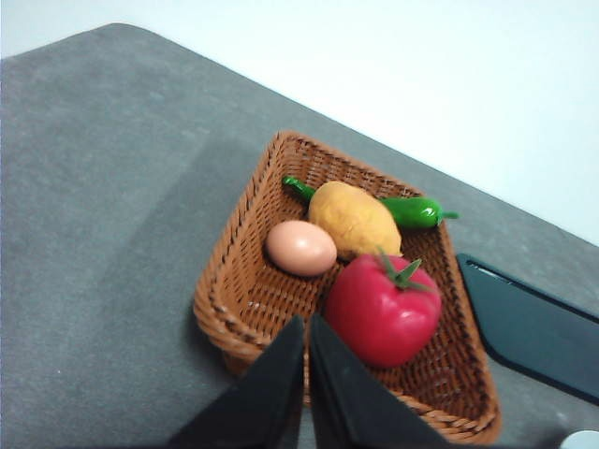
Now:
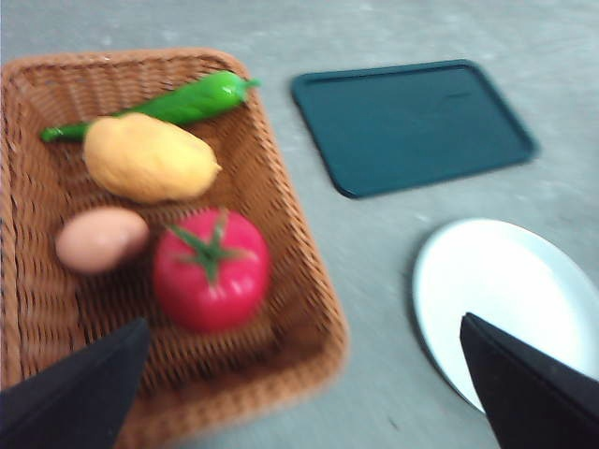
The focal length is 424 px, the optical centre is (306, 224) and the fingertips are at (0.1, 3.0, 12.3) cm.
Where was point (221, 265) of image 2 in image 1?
[406, 290]
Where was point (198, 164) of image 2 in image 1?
[393, 238]
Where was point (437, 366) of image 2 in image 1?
out of view
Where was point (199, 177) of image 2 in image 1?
[389, 248]
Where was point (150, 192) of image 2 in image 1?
[348, 237]
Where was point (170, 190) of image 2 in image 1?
[364, 243]
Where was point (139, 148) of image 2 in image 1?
[361, 204]
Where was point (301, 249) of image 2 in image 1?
[467, 333]
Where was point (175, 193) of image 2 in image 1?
[366, 248]
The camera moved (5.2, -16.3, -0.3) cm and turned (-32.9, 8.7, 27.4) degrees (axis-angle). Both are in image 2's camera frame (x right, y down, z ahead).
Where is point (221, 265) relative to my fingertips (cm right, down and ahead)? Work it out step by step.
In image 1: (406, 290)
Lens distortion: small
With the camera's turn undone = (406, 290) rotated by (32.9, -8.7, -27.4) degrees = (306, 1)
Parallax in y = 1 - 265 = -264 px
Pixels from centre = 1 - 224 = -223 px
Depth = (focal length · move down - pixels from centre · move ahead) / parallax = (424 · (-16.3) - (-223) · (-0.3)) / (-264) = (-6911.2 - 66.9) / (-264) = -6978.1 / (-264) = 26.4 cm
Right of the camera = (x - centre x) · depth / focal length = (221 - 306) · 26.4 / 424 = -5.3 cm
Down from the camera = (y - centre y) · depth / focal length = (265 - 224) · 26.4 / 424 = 2.6 cm
From the fingertips = (right, down, depth) - fingertips = (-5.3, 2.6, 26.4) - (0.1, 3.0, 12.3) = (-5.4, -0.4, 14.1) cm
Between the fingers? no
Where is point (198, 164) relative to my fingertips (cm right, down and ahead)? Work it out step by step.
In image 1: (393, 238)
Lens distortion: small
With the camera's turn undone = (393, 238) rotated by (32.9, -8.7, -27.4) degrees = (269, -54)
Parallax in y = -54 - 164 = -218 px
Pixels from centre = -54 - 224 = -278 px
Depth = (focal length · move down - pixels from centre · move ahead) / parallax = (424 · (-16.3) - (-278) · (-0.3)) / (-218) = (-6911.2 - 83.4) / (-218) = -6994.6 / (-218) = 32.1 cm
Right of the camera = (x - centre x) · depth / focal length = (198 - 306) · 32.1 / 424 = -8.2 cm
Down from the camera = (y - centre y) · depth / focal length = (164 - 224) · 32.1 / 424 = -4.5 cm
From the fingertips = (right, down, depth) - fingertips = (-8.2, -4.5, 32.1) - (0.1, 3.0, 12.3) = (-8.3, -7.5, 19.8) cm
Between the fingers? no
